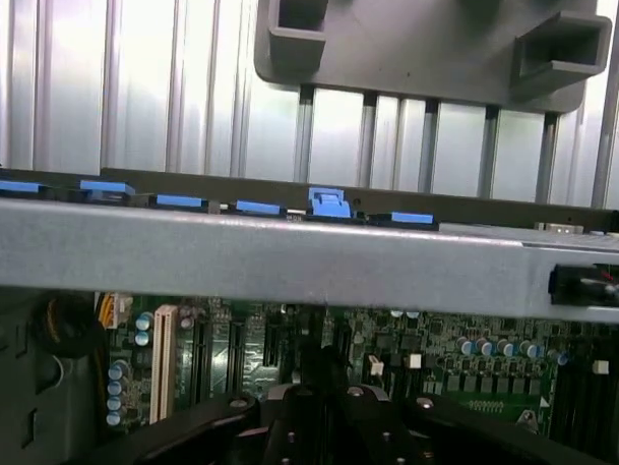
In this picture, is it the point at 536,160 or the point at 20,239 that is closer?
the point at 20,239

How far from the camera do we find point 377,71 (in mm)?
245

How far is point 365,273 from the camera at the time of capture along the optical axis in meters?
0.084

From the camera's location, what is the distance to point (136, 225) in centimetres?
7.9

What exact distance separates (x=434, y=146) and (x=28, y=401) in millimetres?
254

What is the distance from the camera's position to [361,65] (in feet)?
0.800

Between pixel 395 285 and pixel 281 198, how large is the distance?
0.158m

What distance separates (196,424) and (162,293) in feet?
0.106

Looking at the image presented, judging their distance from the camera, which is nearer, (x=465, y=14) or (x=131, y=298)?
(x=131, y=298)

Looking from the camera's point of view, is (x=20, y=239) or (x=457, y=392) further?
(x=457, y=392)

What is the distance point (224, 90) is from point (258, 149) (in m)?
0.041

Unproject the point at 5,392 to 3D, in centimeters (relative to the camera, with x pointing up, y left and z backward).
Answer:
(-6.3, 12.1, -15.5)

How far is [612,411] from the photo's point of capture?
0.253 metres

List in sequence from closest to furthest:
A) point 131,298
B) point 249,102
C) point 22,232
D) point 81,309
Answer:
point 22,232 < point 81,309 < point 131,298 < point 249,102

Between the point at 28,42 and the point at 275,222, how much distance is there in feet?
0.788

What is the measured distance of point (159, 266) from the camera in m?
0.080

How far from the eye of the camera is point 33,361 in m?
0.170

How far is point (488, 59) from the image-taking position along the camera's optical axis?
24.9cm

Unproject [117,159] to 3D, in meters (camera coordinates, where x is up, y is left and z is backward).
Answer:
(0.044, 0.116, -0.238)

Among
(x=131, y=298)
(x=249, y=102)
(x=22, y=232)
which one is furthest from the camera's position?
(x=249, y=102)

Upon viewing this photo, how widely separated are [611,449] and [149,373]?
29.3 centimetres

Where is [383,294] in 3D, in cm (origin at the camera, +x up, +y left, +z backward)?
(-1.3, -1.6, -8.4)

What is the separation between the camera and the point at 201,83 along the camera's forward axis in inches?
9.49
